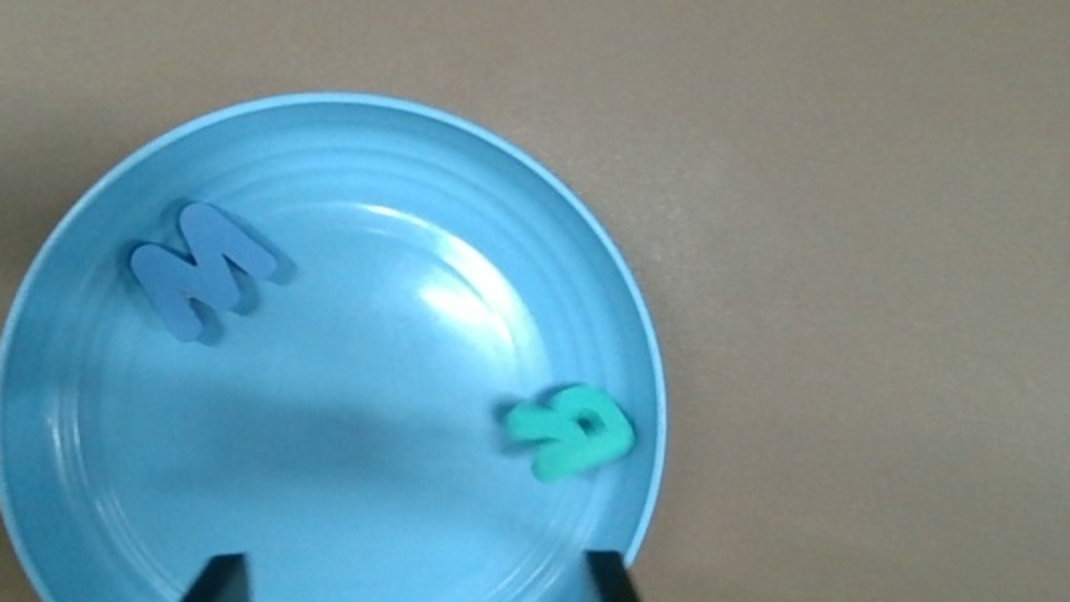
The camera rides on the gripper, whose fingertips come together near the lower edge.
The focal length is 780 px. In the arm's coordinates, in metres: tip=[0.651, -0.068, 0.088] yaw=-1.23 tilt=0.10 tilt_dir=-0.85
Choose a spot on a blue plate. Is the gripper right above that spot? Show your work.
Blue plate: pixel (325, 439)
Spot straight below the gripper: (408, 460)
Gap right in the picture ≈ -0.027 m
Gap up in the picture ≈ 0.008 m
Picture right, in the arm's axes = (cos(yaw), sin(yaw)) = (cos(-1.23), sin(-1.23)) = (0.334, -0.942)
Picture up, in the arm's axes = (-sin(yaw), cos(yaw)) = (0.942, 0.334)
Move = gap right * picture right + gap up * picture up = -0.027 * (0.334, -0.942) + 0.008 * (0.942, 0.334) = (-0.001, 0.028) m
Goal = tip + move = (0.651, -0.068) + (-0.001, 0.028) = (0.650, -0.040) m
Length of the move = sqrt((-0.001)^2 + 0.028^2) = 0.028 m
Lined up (within 0.02 m)? 0.028 >= 0.02, so no
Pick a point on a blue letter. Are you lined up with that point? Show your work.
Blue letter: pixel (173, 283)
Spot straight below the gripper: (408, 460)
Gap right in the picture ≈ -0.069 m
Gap up in the picture ≈ 0.060 m
Picture right, in the arm's axes = (cos(yaw), sin(yaw)) = (cos(-1.23), sin(-1.23)) = (0.334, -0.942)
Picture up, in the arm's axes = (-sin(yaw), cos(yaw)) = (0.942, 0.334)
Move = gap right * picture right + gap up * picture up = -0.069 * (0.334, -0.942) + 0.060 * (0.942, 0.334) = (0.033, 0.085) m
Goal = tip + move = (0.651, -0.068) + (0.033, 0.085) = (0.684, 0.017) m
Length of the move = sqrt(0.033^2 + 0.085^2) = 0.091 m
Lined up (within 0.02 m)? 0.091 >= 0.02, so no
